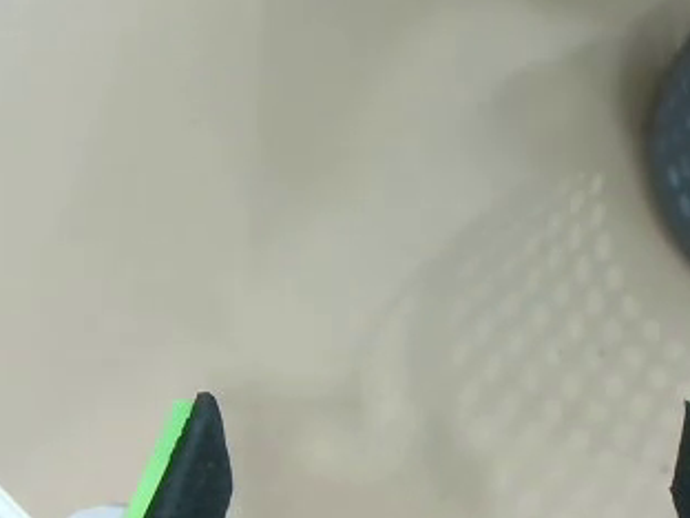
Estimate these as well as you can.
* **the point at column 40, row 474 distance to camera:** 41.9 centimetres.
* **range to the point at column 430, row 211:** 46.6 centimetres.
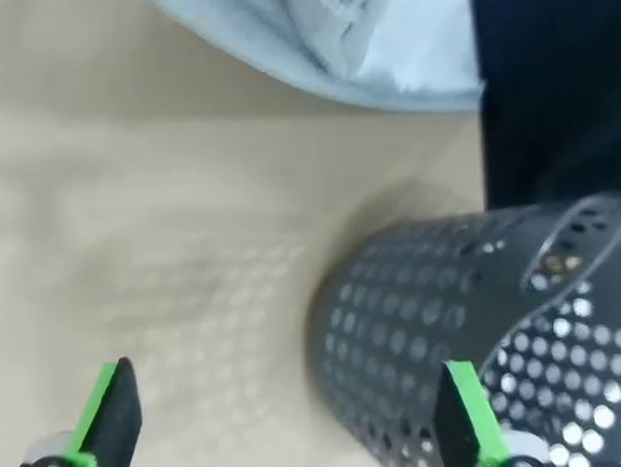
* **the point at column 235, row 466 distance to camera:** 40.7 centimetres.
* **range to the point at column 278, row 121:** 40.4 centimetres.
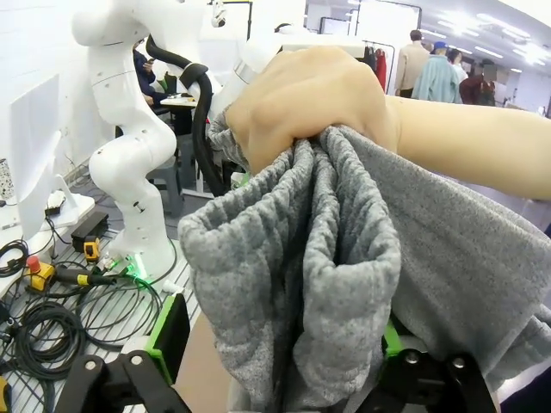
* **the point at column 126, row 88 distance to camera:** 61.3 centimetres.
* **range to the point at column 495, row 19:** 374.8 centimetres.
